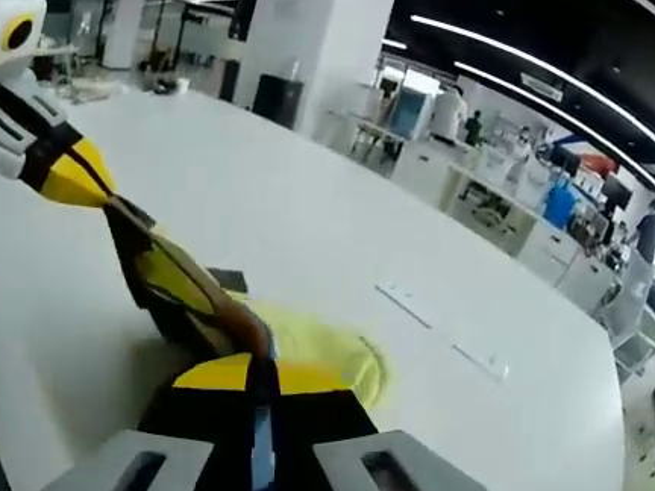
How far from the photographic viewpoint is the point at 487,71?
5224 millimetres

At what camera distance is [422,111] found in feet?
7.063

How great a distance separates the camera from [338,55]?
8.744 feet

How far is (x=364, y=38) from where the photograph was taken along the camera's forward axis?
2.793 metres

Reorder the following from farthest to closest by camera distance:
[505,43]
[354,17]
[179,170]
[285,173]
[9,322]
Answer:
[505,43] > [354,17] > [285,173] > [179,170] > [9,322]

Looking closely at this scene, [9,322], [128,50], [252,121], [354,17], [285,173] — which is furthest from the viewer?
[128,50]

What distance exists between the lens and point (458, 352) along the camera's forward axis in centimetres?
47.8

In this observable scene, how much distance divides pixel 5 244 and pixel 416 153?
2.421 m

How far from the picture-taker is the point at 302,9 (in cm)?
243.0

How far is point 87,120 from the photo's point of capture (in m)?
0.768

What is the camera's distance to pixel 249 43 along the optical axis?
2.866 meters

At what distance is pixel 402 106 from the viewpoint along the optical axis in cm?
231.2

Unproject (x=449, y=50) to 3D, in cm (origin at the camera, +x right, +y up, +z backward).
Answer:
(263.1, 369.6, -520.7)

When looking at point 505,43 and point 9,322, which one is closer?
point 9,322

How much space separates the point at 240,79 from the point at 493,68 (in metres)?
5.040

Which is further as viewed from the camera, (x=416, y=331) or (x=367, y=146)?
(x=367, y=146)

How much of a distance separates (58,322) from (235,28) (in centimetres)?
375.3

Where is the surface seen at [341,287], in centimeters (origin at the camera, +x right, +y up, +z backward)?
(2.5, -6.8, -52.4)

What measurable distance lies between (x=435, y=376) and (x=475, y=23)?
5.231 meters

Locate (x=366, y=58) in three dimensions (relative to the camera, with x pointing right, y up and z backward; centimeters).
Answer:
(49.1, 193.8, -296.9)

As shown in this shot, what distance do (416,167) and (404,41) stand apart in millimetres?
4655

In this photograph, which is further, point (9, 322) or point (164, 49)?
point (164, 49)

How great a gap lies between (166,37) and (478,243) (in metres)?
6.718
